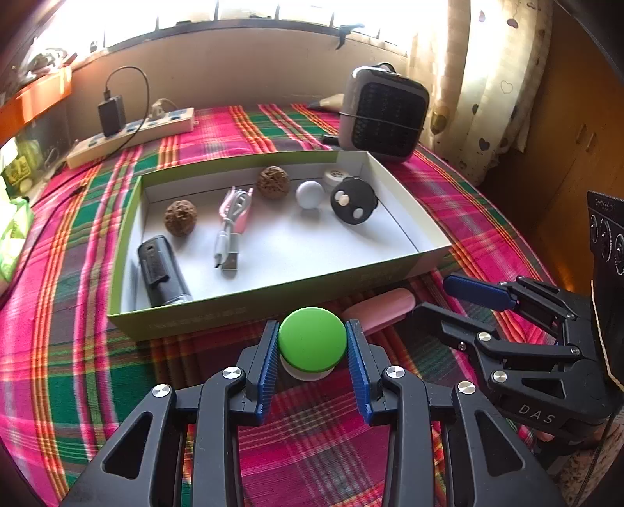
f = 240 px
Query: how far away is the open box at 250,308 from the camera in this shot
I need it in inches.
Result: 5.2 inches.
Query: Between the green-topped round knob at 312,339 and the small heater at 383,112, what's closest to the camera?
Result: The green-topped round knob.
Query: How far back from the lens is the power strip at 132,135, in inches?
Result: 10.3 inches.
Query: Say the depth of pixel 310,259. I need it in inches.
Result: 7.2 inches.
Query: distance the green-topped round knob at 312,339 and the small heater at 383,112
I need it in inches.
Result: 11.5 inches.
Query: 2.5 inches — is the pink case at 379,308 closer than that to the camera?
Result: No.
